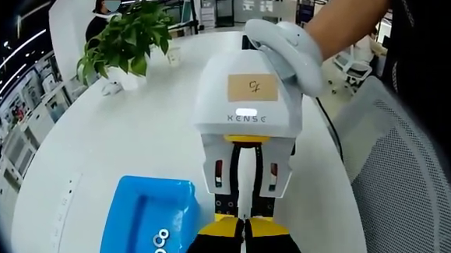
The tan label: how long? Measure in mm.
25
depth of the blue container
Measure in mm.
215
Give me the range from the camera to the tan label. Measure in mm.
79
